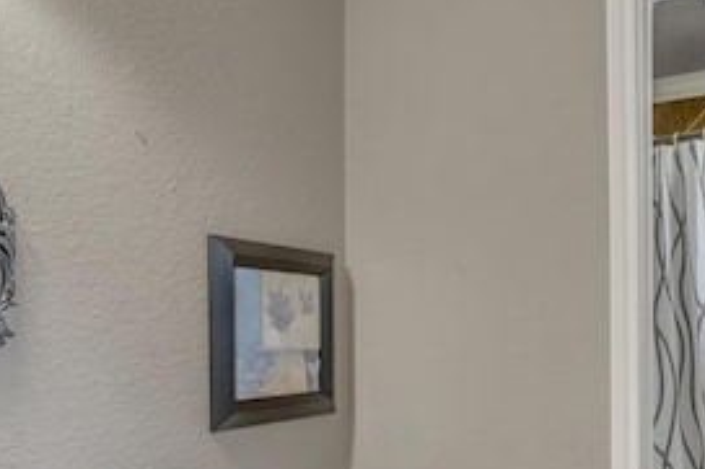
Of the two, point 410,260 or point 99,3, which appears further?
point 410,260

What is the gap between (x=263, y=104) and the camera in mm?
1749

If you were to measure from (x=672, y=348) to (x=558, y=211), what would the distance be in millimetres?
1170

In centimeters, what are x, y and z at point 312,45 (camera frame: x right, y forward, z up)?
(-9, 192, 47)

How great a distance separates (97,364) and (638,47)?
133 cm

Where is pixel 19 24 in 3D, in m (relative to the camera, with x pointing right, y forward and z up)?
(-0.54, 1.32, 0.33)

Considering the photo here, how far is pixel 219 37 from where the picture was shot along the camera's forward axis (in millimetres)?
1669

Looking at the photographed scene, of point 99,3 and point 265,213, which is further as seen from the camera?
point 265,213

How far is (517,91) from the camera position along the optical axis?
1.72 metres

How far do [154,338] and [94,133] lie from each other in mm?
397

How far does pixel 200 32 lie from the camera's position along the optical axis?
64.3 inches

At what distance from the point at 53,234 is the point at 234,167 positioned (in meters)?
0.46

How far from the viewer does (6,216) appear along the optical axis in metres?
1.23

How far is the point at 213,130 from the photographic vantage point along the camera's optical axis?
1.62m

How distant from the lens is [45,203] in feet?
4.27

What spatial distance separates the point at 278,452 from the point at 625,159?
1072 millimetres

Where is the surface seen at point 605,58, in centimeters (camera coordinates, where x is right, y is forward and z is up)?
(59, 160, 40)

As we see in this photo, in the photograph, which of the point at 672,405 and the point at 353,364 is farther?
the point at 672,405

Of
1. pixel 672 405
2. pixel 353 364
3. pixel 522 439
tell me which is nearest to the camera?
pixel 522 439

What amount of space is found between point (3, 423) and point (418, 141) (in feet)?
3.80

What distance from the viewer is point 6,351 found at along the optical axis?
1.20 meters

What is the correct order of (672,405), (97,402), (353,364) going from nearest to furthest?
(97,402) < (353,364) < (672,405)

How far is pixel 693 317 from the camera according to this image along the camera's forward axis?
2370 mm
